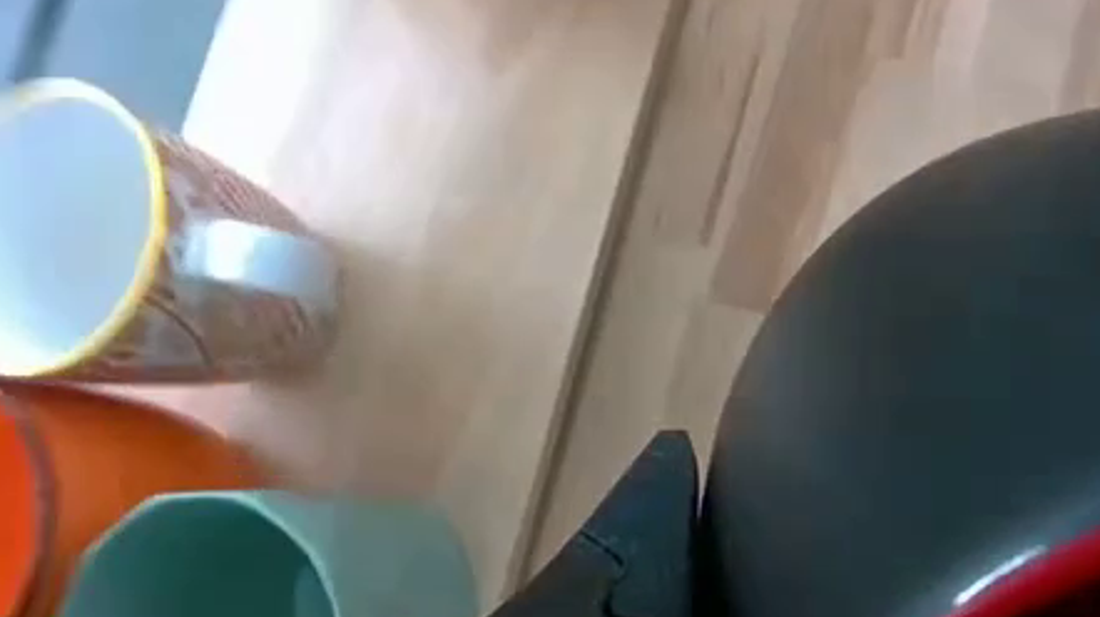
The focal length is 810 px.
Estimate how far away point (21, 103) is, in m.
0.235
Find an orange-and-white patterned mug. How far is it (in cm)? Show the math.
Position in the image: (113, 264)
Endpoints: (118, 380), (125, 106)
Size in pixels = √((125 − 118)² + (380 − 106)²) = 274 px
True size ≈ 7.9 cm
Distance from the camera = focal length × true size ÷ size in pixels = 810 × 7.9 ÷ 274 = 23.4 cm
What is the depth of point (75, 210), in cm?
23.9
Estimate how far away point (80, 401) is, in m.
0.247
